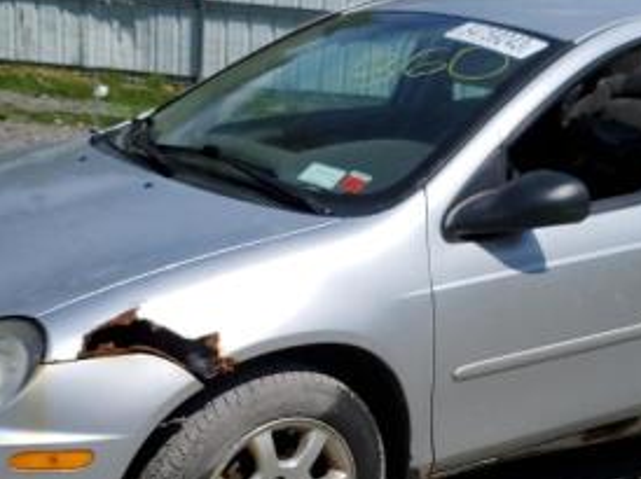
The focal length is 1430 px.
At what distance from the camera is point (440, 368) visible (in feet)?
12.8

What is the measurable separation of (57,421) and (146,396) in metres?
0.22

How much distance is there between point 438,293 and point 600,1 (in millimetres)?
1406

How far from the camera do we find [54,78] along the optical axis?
13.4 m

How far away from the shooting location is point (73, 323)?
11.3 ft

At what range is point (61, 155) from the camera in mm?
4671

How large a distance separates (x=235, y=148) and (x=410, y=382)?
997 mm

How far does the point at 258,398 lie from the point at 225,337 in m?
0.19

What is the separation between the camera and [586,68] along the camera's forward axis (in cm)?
427

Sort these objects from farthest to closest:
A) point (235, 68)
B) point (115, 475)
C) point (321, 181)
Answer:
point (235, 68) → point (321, 181) → point (115, 475)

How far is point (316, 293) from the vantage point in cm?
366

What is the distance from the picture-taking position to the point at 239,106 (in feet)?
15.6

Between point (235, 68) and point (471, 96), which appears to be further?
point (235, 68)

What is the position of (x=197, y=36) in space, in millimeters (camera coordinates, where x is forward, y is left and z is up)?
(13328, 1131, 1871)

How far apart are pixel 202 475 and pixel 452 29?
1.80m

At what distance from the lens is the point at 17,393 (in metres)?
3.37

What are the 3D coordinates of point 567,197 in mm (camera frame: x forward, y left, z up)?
(3900, -671, 114)

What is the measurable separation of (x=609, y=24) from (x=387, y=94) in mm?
717

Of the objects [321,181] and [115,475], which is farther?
[321,181]

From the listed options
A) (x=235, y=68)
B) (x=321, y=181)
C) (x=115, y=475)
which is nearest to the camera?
(x=115, y=475)

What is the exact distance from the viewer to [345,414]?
12.3ft

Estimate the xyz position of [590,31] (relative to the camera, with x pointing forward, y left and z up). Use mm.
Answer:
(4387, -822, 632)
